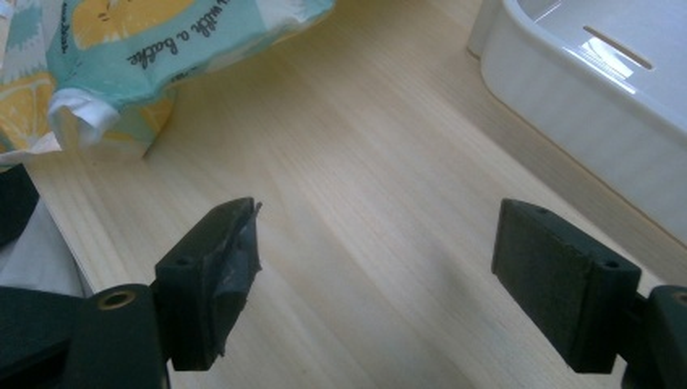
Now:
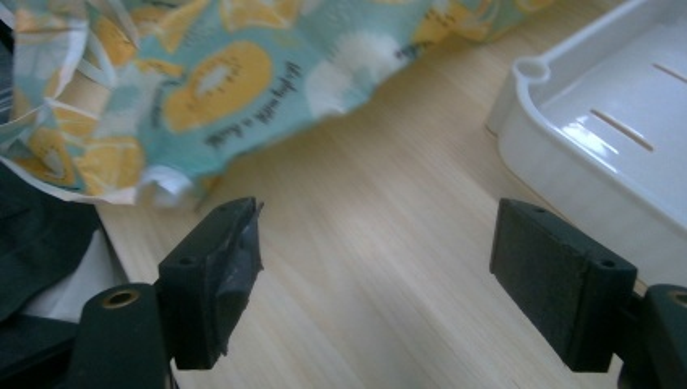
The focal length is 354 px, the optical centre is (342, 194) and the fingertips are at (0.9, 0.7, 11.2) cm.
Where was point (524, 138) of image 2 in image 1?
[509, 52]
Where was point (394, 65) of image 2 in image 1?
out of view
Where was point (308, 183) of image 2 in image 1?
[268, 120]
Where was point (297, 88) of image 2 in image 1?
out of view
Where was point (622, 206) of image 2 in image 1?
[621, 122]
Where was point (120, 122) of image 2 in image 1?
[28, 56]
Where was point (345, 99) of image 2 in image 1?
[306, 7]
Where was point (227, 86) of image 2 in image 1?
out of view
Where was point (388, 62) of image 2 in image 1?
out of view
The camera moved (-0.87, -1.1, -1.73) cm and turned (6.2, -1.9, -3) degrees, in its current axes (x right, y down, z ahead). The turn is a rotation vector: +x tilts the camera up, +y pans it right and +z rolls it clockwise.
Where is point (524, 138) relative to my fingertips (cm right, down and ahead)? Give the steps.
In image 1: (509, 52)
Lens distortion: small
Without the rotation = (509, 52) rotated by (-6.2, 1.9, 3) degrees = (523, 102)
Shift in y = 102 - 138 = -36 px
Pixels from centre = 102 - 194 = -92 px
Depth = (focal length * move down - pixels from centre * move ahead) / shift = (354 * (-1.1) - (-92) * (-1.73)) / (-36) = (-389.4 - 159.16) / (-36) = -548.56 / (-36) = 15.2 cm
Right of the camera = (x - centre x) * depth / focal length = (524 - 342) * 15.2 / 354 = 7.8 cm
Down from the camera = (y - centre y) * depth / focal length = (138 - 194) * 15.2 / 354 = -2.4 cm
From the fingertips = (right, down, depth) - fingertips = (7.8, -2.4, 15.2) - (0.9, 0.7, 11.2) = (6.9, -3.1, 4.0) cm
Is that point where the fingertips would close? no
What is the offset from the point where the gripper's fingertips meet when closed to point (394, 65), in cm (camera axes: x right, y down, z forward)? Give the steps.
In image 1: out of view, so can't triangulate
Estimated depth: about 13.6 cm
Right of the camera = (x - centre x) * depth / focal length = (394 - 342) * 13.6 / 354 = 2.0 cm
Down from the camera = (y - centre y) * depth / focal length = (65 - 194) * 13.6 / 354 = -5.0 cm
From the fingertips = (right, down, depth) - fingertips = (2.0, -5.0, 13.6) - (0.9, 0.7, 11.2) = (1.1, -5.7, 2.4) cm
Is that point where the fingertips would close? no
